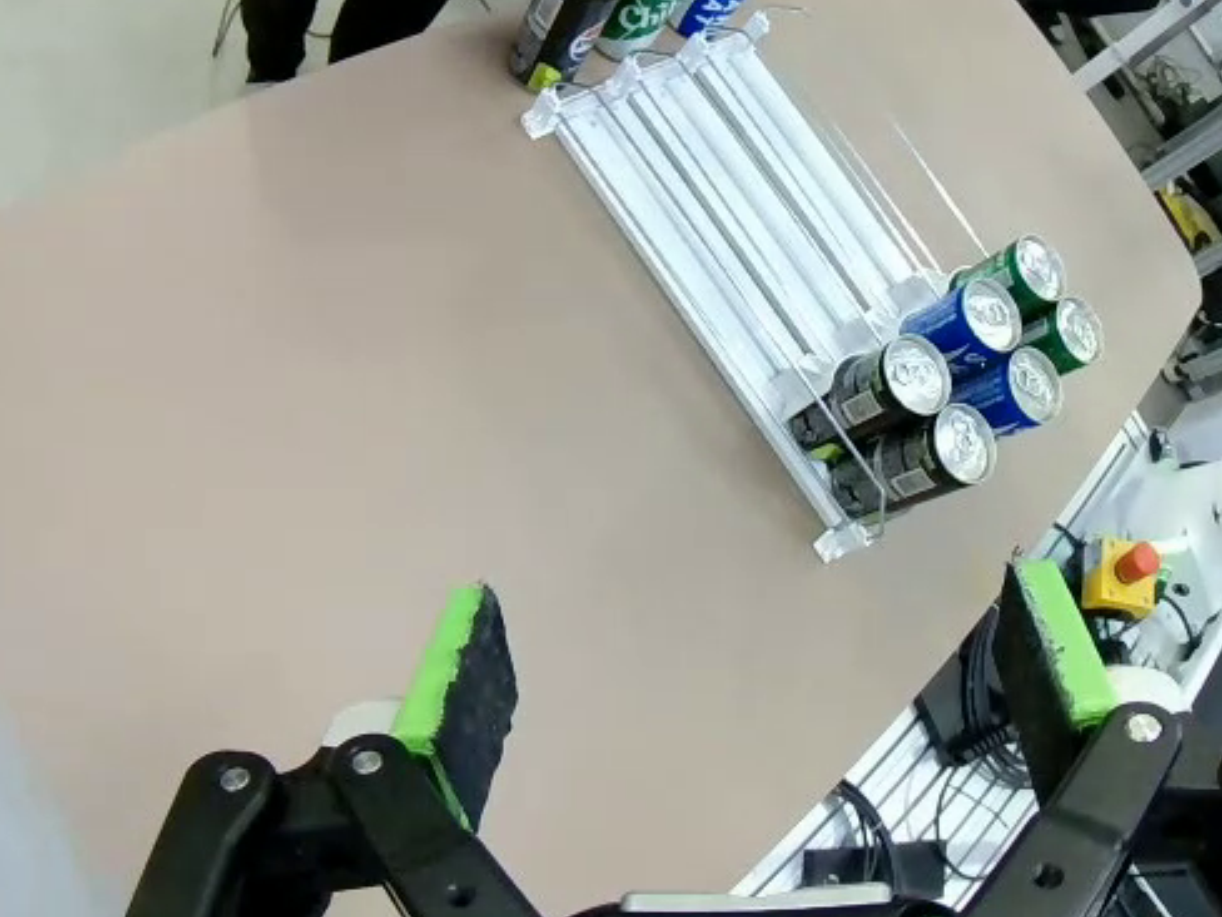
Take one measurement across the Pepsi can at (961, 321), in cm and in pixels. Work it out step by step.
Physical size ≈ 5.2 cm
Opposite edges: (946, 296), (988, 364)
Apparent size = √((988 - 946)² + (364 - 296)²) = 80 px
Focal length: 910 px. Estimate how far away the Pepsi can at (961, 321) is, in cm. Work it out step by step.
Depth = focal length × physical size / apparent size = 910 × 5.2 / 80 = 59.1 cm
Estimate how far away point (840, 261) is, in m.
0.707
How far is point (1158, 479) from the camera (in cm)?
98.3
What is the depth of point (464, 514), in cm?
51.3
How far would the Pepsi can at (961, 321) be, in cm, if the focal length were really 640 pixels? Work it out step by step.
Depth = focal length × physical size / apparent size = 640 × 5.2 / 80 = 41.6 cm
